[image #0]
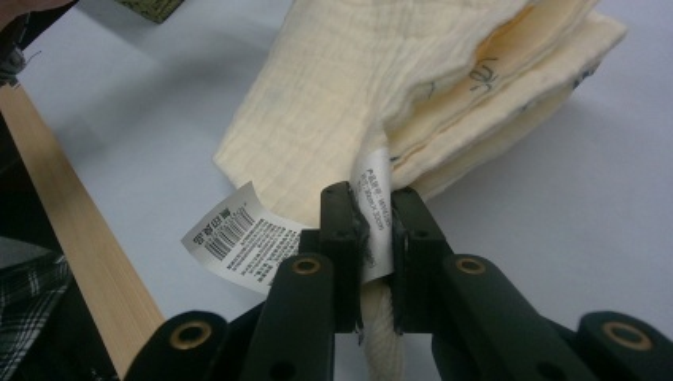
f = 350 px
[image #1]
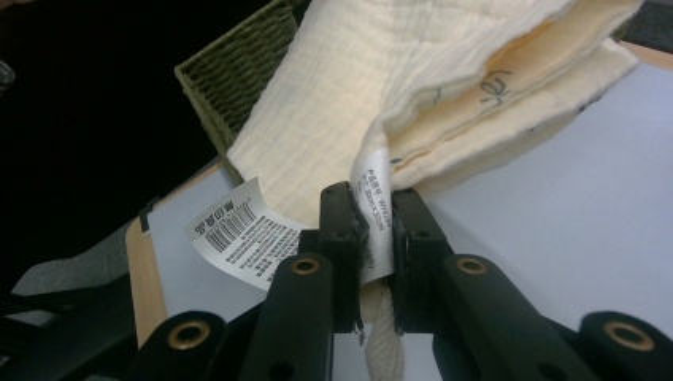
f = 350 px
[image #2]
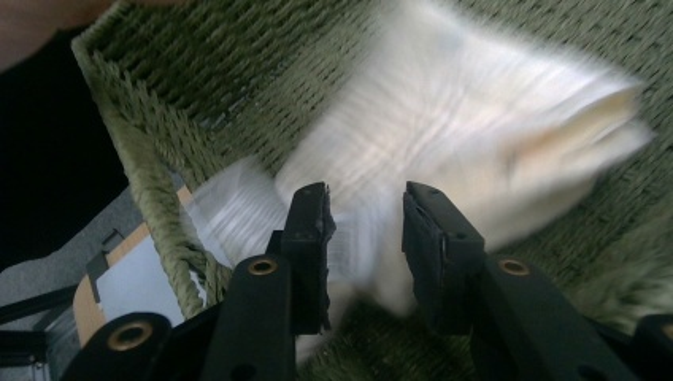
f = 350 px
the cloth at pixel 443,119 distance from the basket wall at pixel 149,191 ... 15.3 cm.
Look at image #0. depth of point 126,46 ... 33.1 cm.
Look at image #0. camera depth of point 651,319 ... 11.6 cm.
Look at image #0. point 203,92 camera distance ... 25.6 cm.
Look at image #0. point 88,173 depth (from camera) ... 26.7 cm.
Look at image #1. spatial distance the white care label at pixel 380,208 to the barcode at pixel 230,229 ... 6.5 cm.
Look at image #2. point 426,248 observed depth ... 8.4 cm.
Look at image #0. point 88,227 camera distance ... 25.6 cm.
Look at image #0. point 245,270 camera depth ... 11.5 cm.
